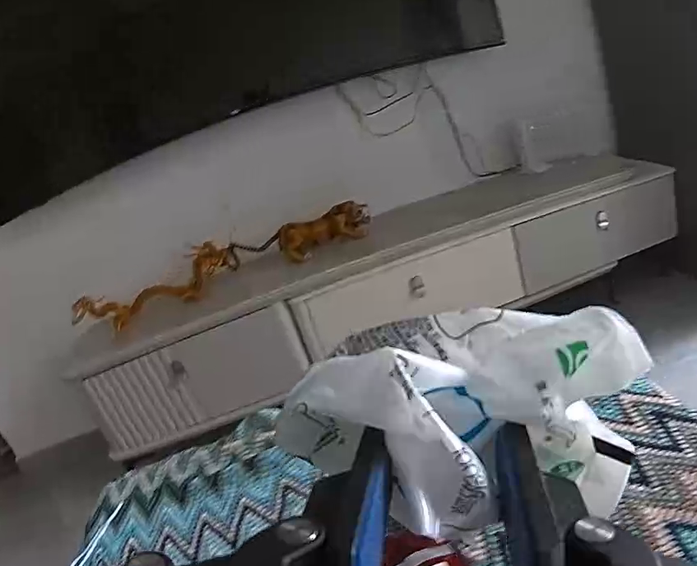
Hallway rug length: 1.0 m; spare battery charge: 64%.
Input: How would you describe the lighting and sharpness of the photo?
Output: Dim and slightly blurry.
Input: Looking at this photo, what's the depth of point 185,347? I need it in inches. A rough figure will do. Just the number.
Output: 47
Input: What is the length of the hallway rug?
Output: 1.0 m
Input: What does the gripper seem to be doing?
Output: It seems to be picking up or handling crumpled plastic packaging.
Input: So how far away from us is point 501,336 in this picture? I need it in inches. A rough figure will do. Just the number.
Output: 5
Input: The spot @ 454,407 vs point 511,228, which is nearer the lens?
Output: spot @ 454,407
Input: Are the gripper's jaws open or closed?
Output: The jaws are open, with a gap between them.
